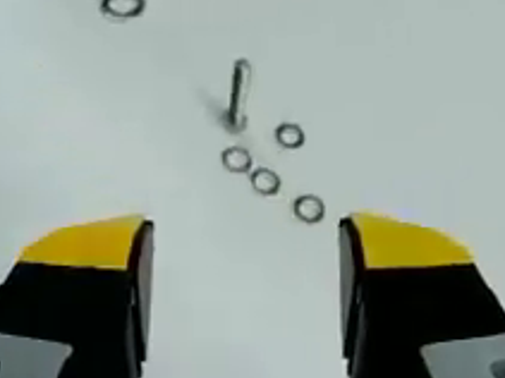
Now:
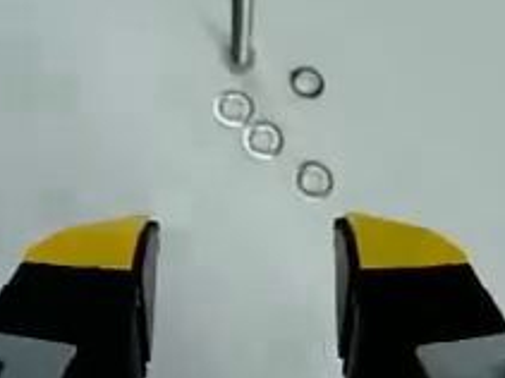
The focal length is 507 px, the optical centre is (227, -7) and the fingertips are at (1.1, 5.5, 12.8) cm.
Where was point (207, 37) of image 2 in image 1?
[203, 106]
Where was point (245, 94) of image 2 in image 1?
[243, 149]
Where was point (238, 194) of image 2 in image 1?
[242, 227]
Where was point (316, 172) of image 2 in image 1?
[309, 203]
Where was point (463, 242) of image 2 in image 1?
[465, 244]
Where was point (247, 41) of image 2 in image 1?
[242, 108]
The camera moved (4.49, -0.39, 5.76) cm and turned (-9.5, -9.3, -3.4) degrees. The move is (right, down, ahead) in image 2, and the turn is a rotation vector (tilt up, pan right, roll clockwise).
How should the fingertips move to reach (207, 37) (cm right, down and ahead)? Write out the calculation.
In image 1: (203, 106)
Lens distortion: small
Without the rotation = (203, 106) rotated by (9.5, 9.3, 3.4) degrees = (281, 21)
Disparity in x = 281 − 207 = 74 px
Pixels from centre = 281 − 227 = 54 px
Depth = (focal length × move right − pixels from centre × move ahead) ÷ disparity = (507 × 4.49 − 54 × 5.76) ÷ 74 = (2276.43 − 311.04) ÷ 74 = 1965.39 ÷ 74 = 26.6 cm
Right of the camera = (x − centre x) × depth ÷ focal length = (207 − 227) × 26.6 ÷ 507 = -1.0 cm
Down from the camera = (y − centre y) × depth ÷ focal length = (37 − (-7)) × 26.6 ÷ 507 = 2.3 cm
Offset = (right, down, depth) − fingertips = (-1.0, 2.3, 26.6) − (1.1, 5.5, 12.8) = (-2.1, -3.2, 13.8) cm
Between the fingers? no
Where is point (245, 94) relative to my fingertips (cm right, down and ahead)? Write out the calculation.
In image 1: (243, 149)
Lens distortion: small
Without the rotation = (243, 149) rotated by (9.5, 9.3, 3.4) degrees = (318, 65)
Disparity in x = 318 − 245 = 73 px
Pixels from centre = 318 − 227 = 91 px
Depth = (focal length × move right − pixels from centre × move ahead) ÷ disparity = (507 × 4.49 − 91 × 5.76) ÷ 73 = (2276.43 − 524.16) ÷ 73 = 1752.27 ÷ 73 = 24.0 cm
Right of the camera = (x − centre x) × depth ÷ focal length = (245 − 227) × 24.0 ÷ 507 = 0.9 cm
Down from the camera = (y − centre y) × depth ÷ focal length = (94 − (-7)) × 24.0 ÷ 507 = 4.8 cm
Offset = (right, down, depth) − fingertips = (0.9, 4.8, 24.0) − (1.1, 5.5, 12.8) = (-0.2, -0.7, 11.2) cm
Between the fingers? no
